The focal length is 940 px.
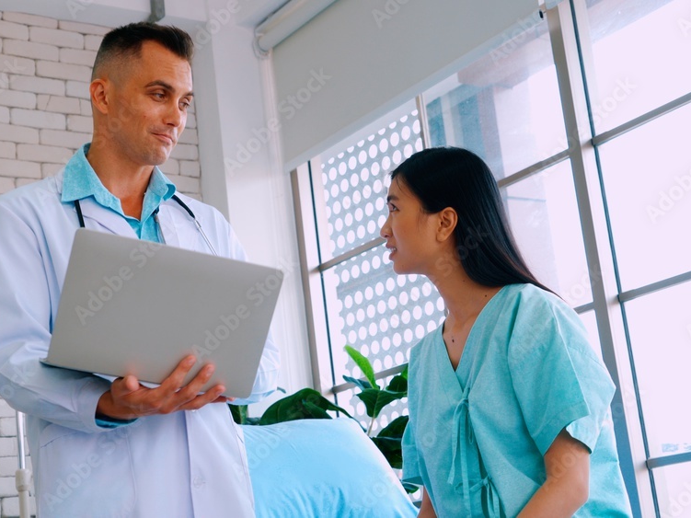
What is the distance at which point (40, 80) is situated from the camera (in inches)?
183

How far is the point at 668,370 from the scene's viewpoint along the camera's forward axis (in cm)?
333

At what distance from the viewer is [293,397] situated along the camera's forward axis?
13.4ft

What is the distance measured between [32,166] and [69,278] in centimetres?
333

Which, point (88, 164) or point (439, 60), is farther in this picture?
point (439, 60)

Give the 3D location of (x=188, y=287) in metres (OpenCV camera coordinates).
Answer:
(-0.25, 0.04, 1.47)

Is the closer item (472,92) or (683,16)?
(683,16)

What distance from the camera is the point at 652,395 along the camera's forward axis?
3.37 metres

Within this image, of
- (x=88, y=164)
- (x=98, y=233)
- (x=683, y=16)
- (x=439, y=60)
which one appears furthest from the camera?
(x=439, y=60)

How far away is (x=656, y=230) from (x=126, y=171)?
2.18 meters

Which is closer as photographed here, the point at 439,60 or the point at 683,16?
the point at 683,16

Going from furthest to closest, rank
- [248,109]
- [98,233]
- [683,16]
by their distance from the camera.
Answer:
[248,109], [683,16], [98,233]

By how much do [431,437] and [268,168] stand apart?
130 inches

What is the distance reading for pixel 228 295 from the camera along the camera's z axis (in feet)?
4.93

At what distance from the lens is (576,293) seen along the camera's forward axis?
11.8ft

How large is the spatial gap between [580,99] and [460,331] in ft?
6.21

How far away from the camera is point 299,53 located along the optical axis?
4.95m

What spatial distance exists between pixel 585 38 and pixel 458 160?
6.15 feet

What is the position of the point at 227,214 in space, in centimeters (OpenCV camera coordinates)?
(-60, -23, 480)

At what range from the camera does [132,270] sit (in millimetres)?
1428

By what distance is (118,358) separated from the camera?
4.82 ft

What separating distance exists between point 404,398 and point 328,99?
4.98 ft

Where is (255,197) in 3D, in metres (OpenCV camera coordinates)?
(-0.48, -0.33, 4.97)
